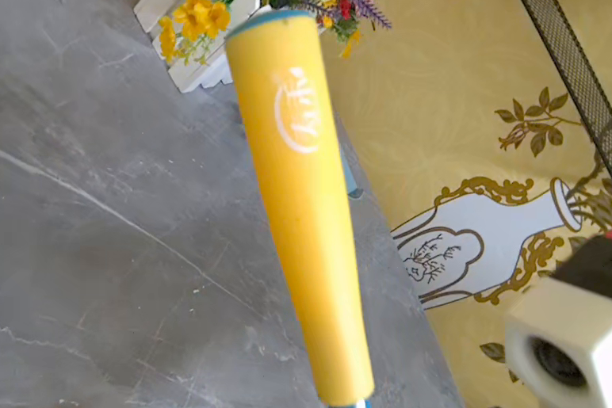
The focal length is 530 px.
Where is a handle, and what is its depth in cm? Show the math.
Location: (276, 43)
Endpoints: (266, 14), (340, 406)
Size in pixels = √((340 − 266)² + (406 − 14)²) = 399 px
True size ≈ 9.8 cm
Depth = focal length × true size / size in pixels = 530 × 9.8 / 399 = 13.0 cm
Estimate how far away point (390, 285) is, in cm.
67.6
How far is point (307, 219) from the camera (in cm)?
13.7
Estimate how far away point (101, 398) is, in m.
0.34
